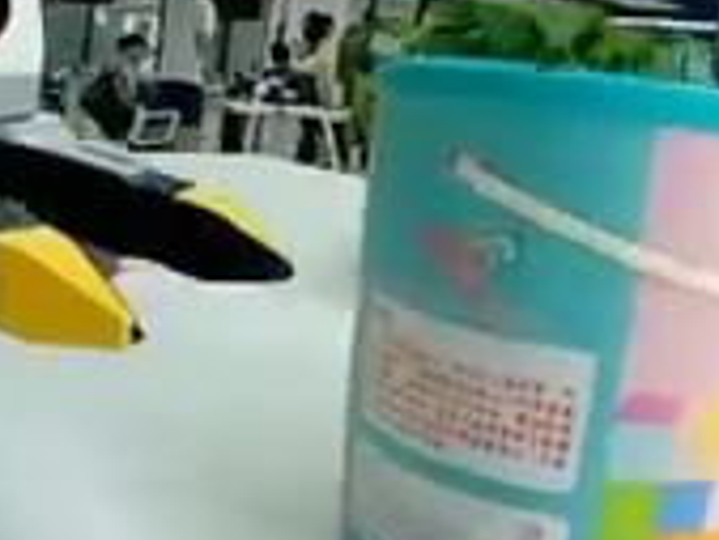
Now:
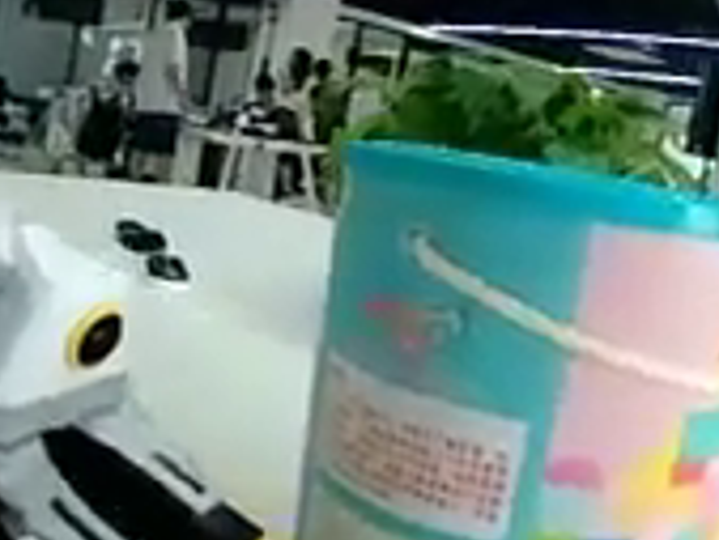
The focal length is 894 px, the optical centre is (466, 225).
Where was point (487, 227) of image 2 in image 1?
[540, 142]
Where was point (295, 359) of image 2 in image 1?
[332, 317]
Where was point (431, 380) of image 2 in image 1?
[488, 314]
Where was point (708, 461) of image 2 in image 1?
out of view
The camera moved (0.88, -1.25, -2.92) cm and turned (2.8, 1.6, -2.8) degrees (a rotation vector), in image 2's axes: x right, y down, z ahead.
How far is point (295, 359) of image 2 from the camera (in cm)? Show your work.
Same point in image 1: (332, 317)
Lens distortion: small
Without the rotation = (332, 317) rotated by (-2.8, -1.6, 2.8) degrees = (300, 355)
Shift in x = 300 - 295 = 5 px, too small to triangulate
Depth ~ 77.4 cm
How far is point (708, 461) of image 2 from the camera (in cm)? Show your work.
Same point in image 1: out of view, so can't triangulate
Depth ~ 32.7 cm
